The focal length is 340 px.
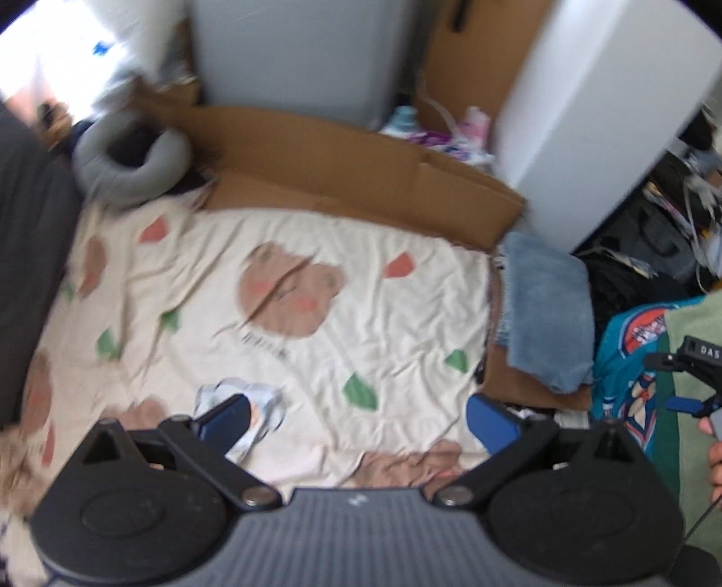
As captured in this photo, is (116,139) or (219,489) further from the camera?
(116,139)

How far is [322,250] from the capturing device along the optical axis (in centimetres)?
70.7

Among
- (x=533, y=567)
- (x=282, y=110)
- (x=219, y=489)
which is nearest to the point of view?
(x=533, y=567)

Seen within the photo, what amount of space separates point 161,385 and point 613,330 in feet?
3.06

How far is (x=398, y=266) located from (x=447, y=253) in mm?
122

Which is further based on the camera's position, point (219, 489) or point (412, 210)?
point (412, 210)

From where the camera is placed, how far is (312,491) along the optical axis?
6.1 centimetres

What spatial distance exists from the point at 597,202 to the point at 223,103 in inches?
34.70

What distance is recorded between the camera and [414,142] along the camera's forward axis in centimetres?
61.7

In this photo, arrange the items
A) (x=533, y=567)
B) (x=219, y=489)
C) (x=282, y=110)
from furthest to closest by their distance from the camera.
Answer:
(x=282, y=110) > (x=219, y=489) > (x=533, y=567)

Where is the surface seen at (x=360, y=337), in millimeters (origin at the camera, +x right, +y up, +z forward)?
(6, -32, 642)

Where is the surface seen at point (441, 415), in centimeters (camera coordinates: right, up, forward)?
(15.5, -17.5, 59.1)

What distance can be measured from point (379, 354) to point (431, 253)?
0.27m

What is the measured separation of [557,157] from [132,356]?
0.91 m

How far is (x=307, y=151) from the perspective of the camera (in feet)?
2.26

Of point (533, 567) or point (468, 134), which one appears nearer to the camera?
point (533, 567)

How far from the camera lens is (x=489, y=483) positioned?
0.210 ft

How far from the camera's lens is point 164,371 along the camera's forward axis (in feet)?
1.82

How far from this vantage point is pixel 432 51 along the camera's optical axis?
0.62 meters

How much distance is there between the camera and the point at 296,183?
30.91 inches

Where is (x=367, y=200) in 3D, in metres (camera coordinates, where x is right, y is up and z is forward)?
(0.023, 0.287, 0.762)

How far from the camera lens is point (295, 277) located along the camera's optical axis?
0.67 m

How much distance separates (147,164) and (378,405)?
0.72 metres
